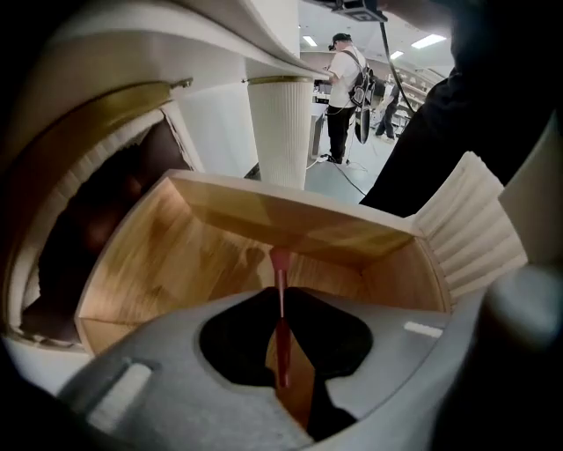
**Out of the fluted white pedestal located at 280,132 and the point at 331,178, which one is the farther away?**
The point at 331,178 is farther.

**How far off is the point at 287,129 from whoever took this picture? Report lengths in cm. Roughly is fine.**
The camera is 49 centimeters from the point at 287,129.

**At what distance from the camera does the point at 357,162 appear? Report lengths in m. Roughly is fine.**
1.54 meters.

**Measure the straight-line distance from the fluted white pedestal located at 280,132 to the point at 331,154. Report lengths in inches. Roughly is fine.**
Somewhere around 55 inches.

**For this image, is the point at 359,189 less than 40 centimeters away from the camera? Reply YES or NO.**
NO

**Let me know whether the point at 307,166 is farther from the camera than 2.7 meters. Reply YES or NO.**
NO

